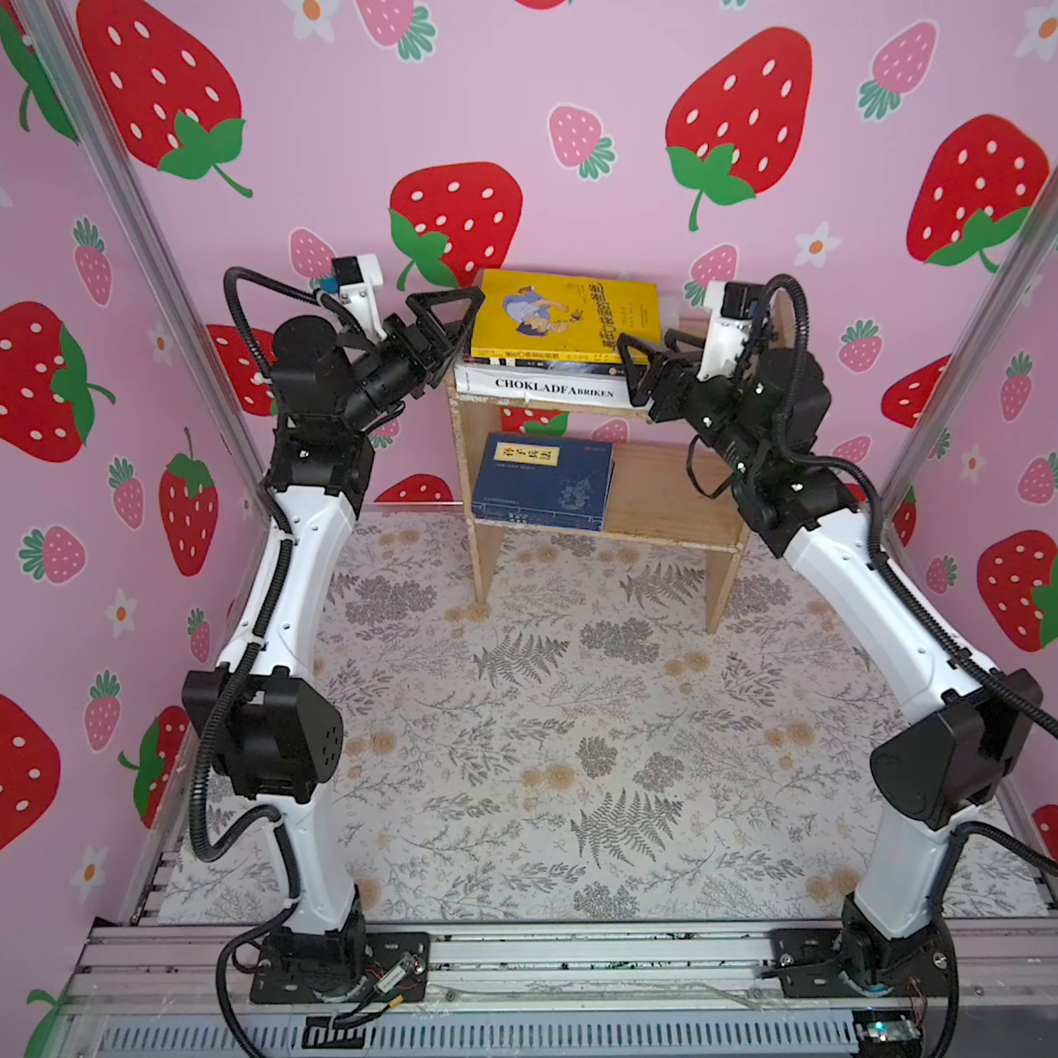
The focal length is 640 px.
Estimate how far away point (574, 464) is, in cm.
92.6
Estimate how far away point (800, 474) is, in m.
0.593
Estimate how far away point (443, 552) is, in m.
1.179
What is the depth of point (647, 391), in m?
0.648
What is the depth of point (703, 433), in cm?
65.0
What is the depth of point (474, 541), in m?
0.976
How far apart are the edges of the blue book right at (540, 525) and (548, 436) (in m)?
0.138
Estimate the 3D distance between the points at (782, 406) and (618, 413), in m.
0.240
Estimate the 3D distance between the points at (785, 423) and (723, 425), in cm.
9.1
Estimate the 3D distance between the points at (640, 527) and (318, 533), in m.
0.490
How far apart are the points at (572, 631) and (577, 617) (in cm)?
3.0
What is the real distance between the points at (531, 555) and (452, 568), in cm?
14.4
